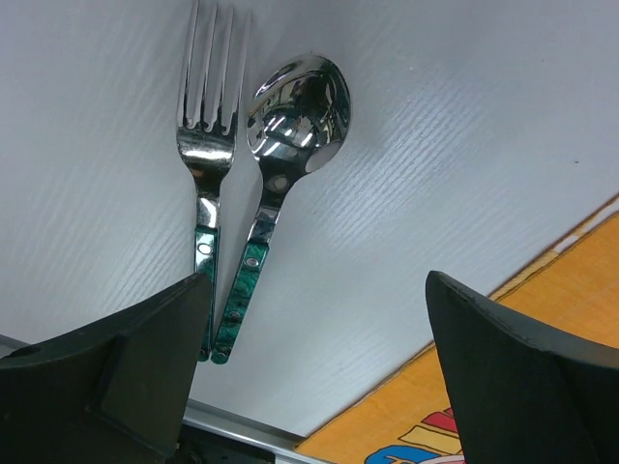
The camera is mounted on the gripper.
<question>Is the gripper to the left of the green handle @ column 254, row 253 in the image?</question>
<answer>no</answer>
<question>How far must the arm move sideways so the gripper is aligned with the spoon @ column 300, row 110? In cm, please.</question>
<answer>left by 0.7 centimeters</answer>
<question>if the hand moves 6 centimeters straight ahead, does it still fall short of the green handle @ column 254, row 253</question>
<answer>no</answer>
